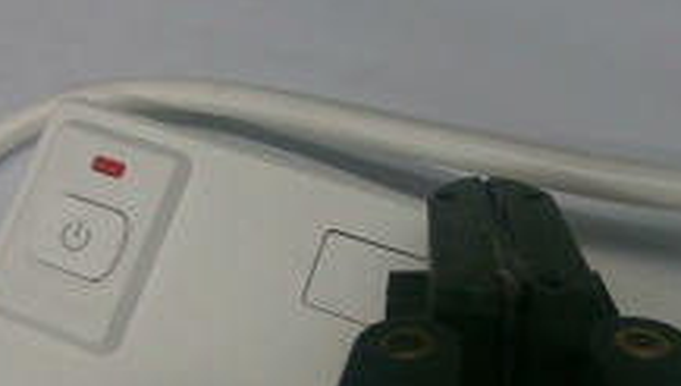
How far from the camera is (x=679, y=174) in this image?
0.11 meters

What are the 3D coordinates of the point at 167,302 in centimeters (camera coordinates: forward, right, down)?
(12.5, -3.0, 1.9)

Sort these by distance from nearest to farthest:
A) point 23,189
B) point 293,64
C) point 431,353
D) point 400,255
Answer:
1. point 431,353
2. point 400,255
3. point 23,189
4. point 293,64

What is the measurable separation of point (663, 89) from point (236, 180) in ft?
0.29

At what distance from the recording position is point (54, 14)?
17.7cm

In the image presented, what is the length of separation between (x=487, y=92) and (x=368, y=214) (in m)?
0.04

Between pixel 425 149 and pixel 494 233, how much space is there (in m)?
0.05

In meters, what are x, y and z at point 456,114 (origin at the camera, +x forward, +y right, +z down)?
(0.146, 0.025, -0.017)

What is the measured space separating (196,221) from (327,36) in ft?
0.18

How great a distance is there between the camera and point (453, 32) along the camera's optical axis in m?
0.15

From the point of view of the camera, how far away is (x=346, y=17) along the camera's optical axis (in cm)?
15.8

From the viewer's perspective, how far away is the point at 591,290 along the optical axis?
0.07 metres

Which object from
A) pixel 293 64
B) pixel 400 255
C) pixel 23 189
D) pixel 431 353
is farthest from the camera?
pixel 293 64

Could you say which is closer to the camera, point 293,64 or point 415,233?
point 415,233

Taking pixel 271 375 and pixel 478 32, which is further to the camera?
pixel 478 32

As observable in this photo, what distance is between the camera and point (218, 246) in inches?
4.94

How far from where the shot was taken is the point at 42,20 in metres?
0.18

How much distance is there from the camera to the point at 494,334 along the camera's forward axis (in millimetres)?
75

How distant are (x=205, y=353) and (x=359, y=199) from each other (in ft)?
0.12

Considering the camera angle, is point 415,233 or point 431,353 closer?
point 431,353

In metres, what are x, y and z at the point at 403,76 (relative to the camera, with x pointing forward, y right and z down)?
(0.151, 0.014, -0.026)

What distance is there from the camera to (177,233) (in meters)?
0.13

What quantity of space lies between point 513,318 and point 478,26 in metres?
0.09
